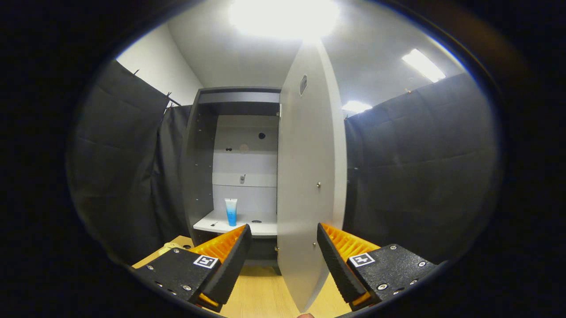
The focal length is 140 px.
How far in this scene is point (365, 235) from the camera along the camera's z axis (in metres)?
0.886

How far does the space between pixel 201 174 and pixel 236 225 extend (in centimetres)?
29.1

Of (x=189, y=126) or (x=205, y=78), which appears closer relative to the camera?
(x=189, y=126)

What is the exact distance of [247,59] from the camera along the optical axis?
148.2 cm

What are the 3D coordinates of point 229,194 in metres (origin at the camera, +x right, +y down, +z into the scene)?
(-0.294, 0.176, 0.695)

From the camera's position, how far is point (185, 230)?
778 millimetres

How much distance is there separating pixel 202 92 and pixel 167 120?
924 mm

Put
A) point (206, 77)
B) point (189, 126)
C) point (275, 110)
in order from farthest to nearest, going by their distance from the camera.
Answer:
point (206, 77), point (275, 110), point (189, 126)

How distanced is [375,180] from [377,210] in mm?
258

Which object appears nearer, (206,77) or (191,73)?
(191,73)

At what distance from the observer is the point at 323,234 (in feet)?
0.401

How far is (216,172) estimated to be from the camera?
2.281 ft

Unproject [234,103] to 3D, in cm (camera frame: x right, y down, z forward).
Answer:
(-21.2, -28.4, 51.1)

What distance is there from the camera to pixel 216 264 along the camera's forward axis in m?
0.063

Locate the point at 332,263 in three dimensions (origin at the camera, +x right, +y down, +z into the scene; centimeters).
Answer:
(3.6, 8.9, 8.4)

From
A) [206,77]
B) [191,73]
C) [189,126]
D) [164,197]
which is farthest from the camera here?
[206,77]

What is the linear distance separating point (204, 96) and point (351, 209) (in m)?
1.323

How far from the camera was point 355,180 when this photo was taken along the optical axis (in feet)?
3.671

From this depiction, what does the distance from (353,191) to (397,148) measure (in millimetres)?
557

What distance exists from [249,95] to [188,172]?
41.0 centimetres

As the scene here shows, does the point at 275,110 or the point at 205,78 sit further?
the point at 205,78

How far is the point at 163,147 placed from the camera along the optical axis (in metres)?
0.878

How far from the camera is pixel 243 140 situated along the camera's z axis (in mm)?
741
